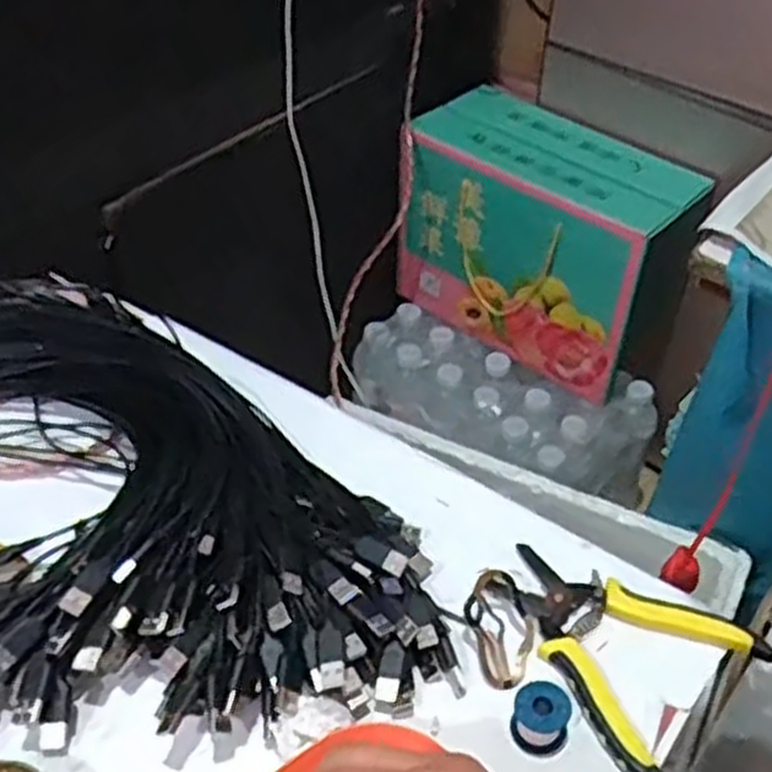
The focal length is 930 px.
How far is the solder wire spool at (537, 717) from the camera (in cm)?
49.6
